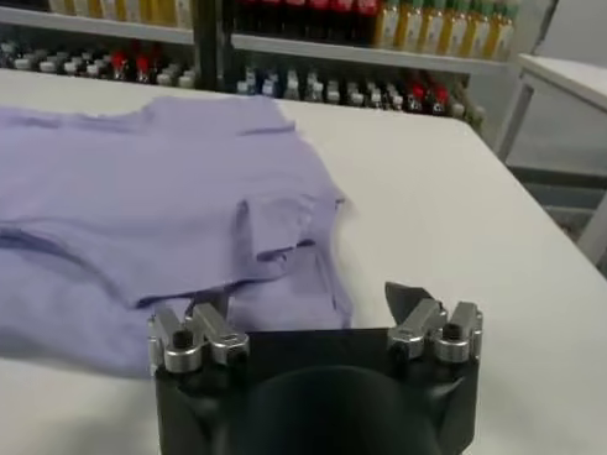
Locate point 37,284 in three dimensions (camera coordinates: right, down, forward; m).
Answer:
(-0.159, 0.034, 0.249)

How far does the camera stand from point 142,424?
0.621 feet

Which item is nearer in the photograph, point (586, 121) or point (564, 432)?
point (564, 432)

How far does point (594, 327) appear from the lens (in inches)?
10.62

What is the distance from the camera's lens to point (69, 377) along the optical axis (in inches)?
8.07

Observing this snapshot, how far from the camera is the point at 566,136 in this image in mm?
2117

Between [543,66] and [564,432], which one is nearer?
[564,432]

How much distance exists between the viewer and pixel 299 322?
0.242 meters

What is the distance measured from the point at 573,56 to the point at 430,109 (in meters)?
1.013

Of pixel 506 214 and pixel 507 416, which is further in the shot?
pixel 506 214

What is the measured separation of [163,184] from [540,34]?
126.8cm

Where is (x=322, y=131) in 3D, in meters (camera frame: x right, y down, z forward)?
(0.023, -0.116, 0.496)

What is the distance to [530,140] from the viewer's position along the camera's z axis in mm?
2132

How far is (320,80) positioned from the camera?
148.8 cm

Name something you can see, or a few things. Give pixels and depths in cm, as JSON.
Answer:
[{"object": "shirt", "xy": [103, 198], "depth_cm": 32.7}]

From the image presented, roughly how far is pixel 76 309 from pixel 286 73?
1.387 metres

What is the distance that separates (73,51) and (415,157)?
1.490m

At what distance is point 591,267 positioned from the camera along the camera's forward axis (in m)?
0.326
